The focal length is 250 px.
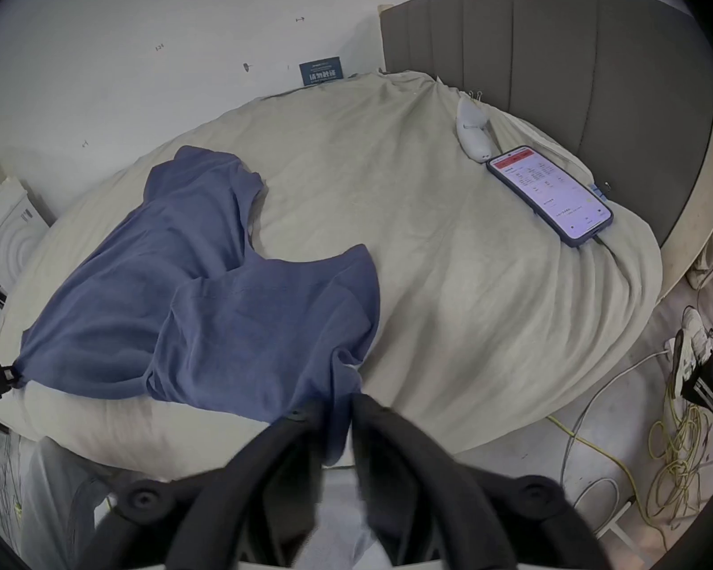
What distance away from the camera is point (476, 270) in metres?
0.188

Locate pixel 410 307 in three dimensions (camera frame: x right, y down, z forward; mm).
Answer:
(39, 16, 179)

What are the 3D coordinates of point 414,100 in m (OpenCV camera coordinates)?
(0.121, -0.367, 0.411)

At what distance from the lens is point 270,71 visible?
793 millimetres

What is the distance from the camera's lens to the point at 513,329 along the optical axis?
0.159 metres

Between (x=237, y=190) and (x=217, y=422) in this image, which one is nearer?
(x=217, y=422)

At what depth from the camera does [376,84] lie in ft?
1.780

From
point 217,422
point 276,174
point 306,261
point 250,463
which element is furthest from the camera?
point 276,174

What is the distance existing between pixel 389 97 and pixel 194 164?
16.87 inches

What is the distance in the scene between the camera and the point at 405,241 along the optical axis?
0.705 feet

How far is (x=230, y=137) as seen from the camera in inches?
19.22

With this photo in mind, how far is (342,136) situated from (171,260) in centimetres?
30.7

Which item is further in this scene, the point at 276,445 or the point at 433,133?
the point at 433,133

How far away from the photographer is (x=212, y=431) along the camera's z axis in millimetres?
155

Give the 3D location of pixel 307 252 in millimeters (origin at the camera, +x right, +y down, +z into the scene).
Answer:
(-45, -30, 230)

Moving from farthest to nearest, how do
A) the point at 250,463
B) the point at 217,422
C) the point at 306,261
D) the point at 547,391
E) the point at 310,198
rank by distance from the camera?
the point at 310,198 → the point at 306,261 → the point at 217,422 → the point at 547,391 → the point at 250,463

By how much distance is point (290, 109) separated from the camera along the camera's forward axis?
1.732 ft

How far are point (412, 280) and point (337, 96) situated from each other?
58.7cm

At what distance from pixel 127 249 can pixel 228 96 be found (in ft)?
3.200

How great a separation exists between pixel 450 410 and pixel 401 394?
0.034m

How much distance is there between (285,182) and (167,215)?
18.8cm

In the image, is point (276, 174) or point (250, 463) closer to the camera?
point (250, 463)

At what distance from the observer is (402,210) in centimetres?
24.0
